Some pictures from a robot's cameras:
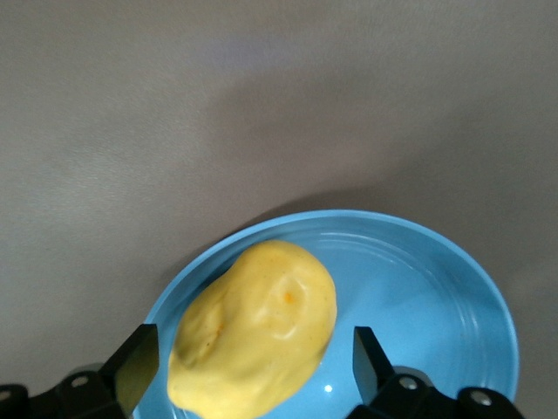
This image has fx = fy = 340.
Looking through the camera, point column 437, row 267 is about 17.4 cm away.
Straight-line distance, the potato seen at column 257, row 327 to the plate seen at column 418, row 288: 9.4 cm.
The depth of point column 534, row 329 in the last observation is 19.9 cm.
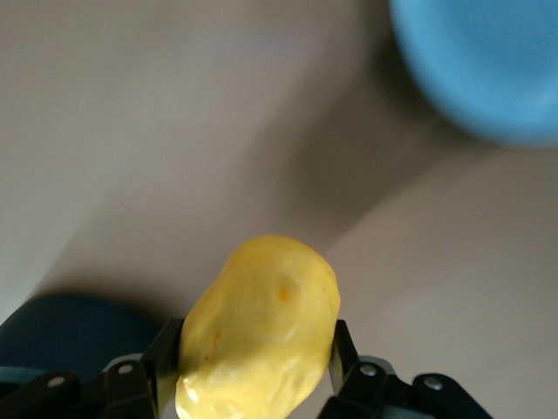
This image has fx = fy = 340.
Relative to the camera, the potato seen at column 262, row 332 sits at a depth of 12.0 cm.
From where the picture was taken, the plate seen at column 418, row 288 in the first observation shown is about 18.1 cm away.
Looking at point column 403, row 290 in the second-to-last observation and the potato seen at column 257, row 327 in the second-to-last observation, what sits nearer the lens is the potato seen at column 257, row 327 in the second-to-last observation.
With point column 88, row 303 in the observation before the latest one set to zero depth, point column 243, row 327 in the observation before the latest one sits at -4.7 cm.
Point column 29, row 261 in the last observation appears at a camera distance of 28.0 cm.
